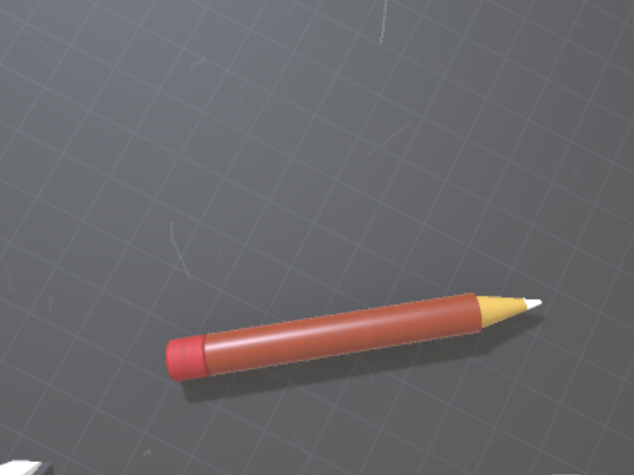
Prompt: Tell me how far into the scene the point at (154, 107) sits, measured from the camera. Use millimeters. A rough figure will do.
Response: 233 millimeters or so.

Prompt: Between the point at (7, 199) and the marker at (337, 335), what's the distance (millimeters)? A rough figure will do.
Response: About 134 millimeters apart.

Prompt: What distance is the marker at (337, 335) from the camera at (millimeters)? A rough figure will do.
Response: I'd estimate 205 millimeters.

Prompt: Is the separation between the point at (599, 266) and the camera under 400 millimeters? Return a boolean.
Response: True

